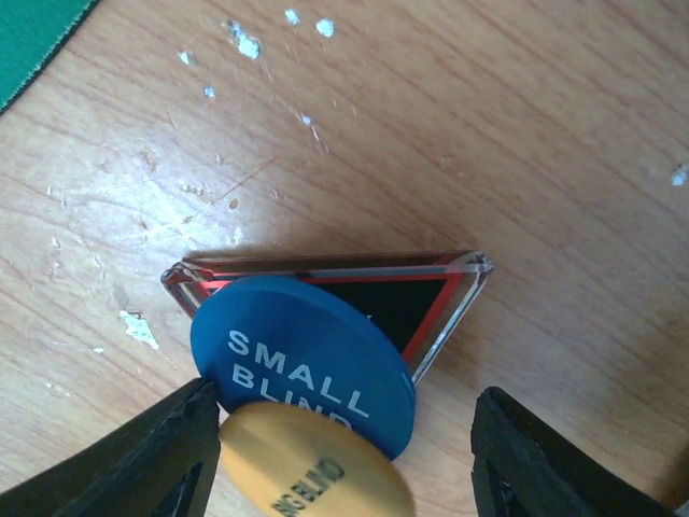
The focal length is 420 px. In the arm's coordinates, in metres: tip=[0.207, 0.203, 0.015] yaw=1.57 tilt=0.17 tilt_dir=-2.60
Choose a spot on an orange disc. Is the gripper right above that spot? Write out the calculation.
Orange disc: at (297, 463)
Going straight down, the gripper lands at: (350, 400)
Offset right in the image ≈ -0.009 m
Offset up in the image ≈ -0.004 m
Image right, in the arm's axes = (cos(yaw), sin(yaw)) = (cos(1.57), sin(1.57)) = (0.001, 1.000)
Image up, in the arm's axes = (-sin(yaw), cos(yaw)) = (-1.000, 0.001)
Move = offset right * image right + offset up * image up = -0.009 * (0.001, 1.000) + (-0.004) * (-1.000, 0.001) = (0.004, -0.009) m
New position = tip + move = (0.207, 0.203) + (0.004, -0.009) = (0.211, 0.194) m
Distance to move = sqrt(0.004^2 + (-0.009)^2) = 0.010 m
Lined up (within 0.02 m)? 0.010 < 0.02, so yes
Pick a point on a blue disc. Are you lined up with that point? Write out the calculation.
Blue disc: at (273, 338)
Going straight down, the gripper lands at: (350, 400)
Offset right in the image ≈ -0.013 m
Offset up in the image ≈ 0.022 m
Image right, in the arm's axes = (cos(yaw), sin(yaw)) = (cos(1.57), sin(1.57)) = (0.001, 1.000)
Image up, in the arm's axes = (-sin(yaw), cos(yaw)) = (-1.000, 0.001)
Move = offset right * image right + offset up * image up = -0.013 * (0.001, 1.000) + 0.022 * (-1.000, 0.001) = (-0.022, -0.013) m
New position = tip + move = (0.207, 0.203) + (-0.022, -0.013) = (0.185, 0.190) m
Distance to move = sqrt((-0.022)^2 + (-0.013)^2) = 0.026 m
Lined up (within 0.02 m)? 0.026 >= 0.02, so no
